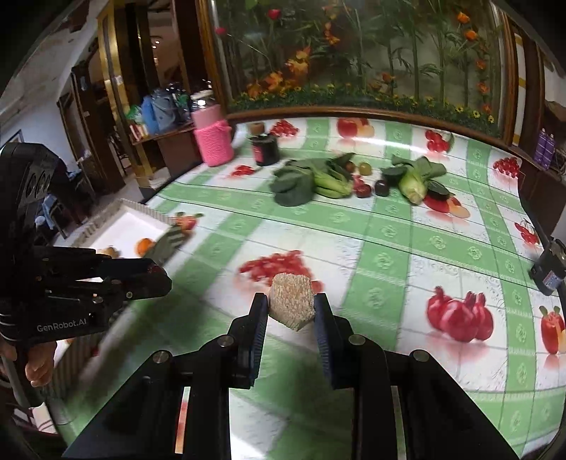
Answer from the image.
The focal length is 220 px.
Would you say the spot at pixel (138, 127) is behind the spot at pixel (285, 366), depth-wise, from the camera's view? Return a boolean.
true

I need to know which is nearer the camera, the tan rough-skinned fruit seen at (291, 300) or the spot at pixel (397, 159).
the tan rough-skinned fruit seen at (291, 300)

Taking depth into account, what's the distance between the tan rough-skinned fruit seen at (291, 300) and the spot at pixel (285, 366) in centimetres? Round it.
8 centimeters

